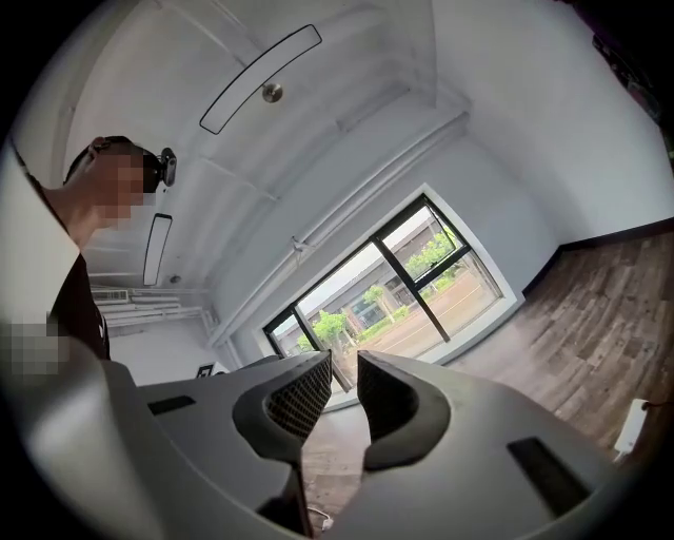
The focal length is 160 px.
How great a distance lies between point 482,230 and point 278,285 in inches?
104.11

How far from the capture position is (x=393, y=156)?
1.226 m

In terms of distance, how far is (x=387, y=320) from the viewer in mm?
2049

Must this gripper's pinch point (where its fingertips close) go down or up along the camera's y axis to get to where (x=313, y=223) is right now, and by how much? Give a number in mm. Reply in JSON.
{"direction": "up", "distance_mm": 547}

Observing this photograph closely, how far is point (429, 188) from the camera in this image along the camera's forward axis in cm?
154.9

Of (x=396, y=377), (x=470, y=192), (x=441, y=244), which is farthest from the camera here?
(x=441, y=244)

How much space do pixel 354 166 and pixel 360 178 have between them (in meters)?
0.588

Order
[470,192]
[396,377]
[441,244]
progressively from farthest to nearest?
[441,244], [470,192], [396,377]

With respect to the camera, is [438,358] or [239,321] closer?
[438,358]

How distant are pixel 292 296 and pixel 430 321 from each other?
1.891 m

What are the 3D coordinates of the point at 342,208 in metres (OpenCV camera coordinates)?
(0.027, -0.669, 1.570)

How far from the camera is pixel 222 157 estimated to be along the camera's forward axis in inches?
53.76

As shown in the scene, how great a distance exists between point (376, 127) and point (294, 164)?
1.240m

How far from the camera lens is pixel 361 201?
5.229 feet

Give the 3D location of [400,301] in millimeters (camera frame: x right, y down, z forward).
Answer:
(788, 364, 1979)

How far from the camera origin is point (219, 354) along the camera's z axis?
250.2 cm

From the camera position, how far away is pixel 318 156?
1.918 m

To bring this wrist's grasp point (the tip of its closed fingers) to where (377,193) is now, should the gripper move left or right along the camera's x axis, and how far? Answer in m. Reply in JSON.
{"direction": "right", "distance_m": 0.430}

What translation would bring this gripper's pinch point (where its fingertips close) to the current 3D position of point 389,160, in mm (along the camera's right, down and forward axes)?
(455, -1081, 1138)

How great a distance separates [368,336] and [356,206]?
1718 millimetres

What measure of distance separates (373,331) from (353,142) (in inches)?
101.12

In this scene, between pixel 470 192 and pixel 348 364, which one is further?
pixel 348 364

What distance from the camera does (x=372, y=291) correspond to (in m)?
2.122

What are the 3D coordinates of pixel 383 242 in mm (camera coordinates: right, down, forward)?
(578, -412, 2039)

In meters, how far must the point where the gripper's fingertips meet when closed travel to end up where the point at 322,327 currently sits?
2.449

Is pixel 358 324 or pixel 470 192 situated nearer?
pixel 470 192

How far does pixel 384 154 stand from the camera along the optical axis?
49.01 inches
